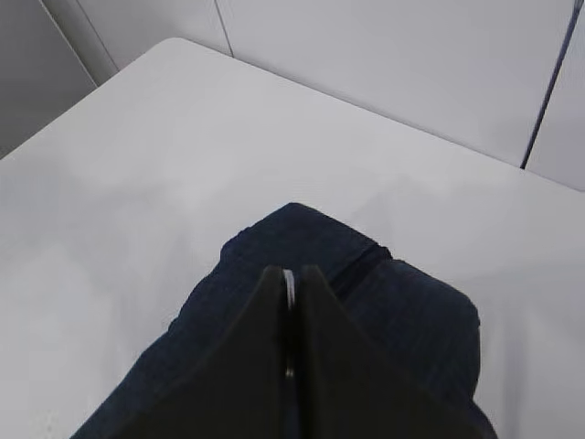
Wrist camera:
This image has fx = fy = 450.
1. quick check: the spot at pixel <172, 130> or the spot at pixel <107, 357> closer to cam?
the spot at pixel <107, 357>
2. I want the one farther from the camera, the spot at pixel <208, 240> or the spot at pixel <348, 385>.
the spot at pixel <208, 240>
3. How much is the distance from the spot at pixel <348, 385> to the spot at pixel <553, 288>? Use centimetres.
33.9 cm
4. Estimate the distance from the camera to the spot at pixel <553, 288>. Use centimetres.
34.6 cm
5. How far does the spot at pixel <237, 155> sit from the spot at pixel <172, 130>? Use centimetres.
10.2 cm
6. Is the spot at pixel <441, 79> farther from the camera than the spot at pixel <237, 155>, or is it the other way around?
the spot at pixel <237, 155>
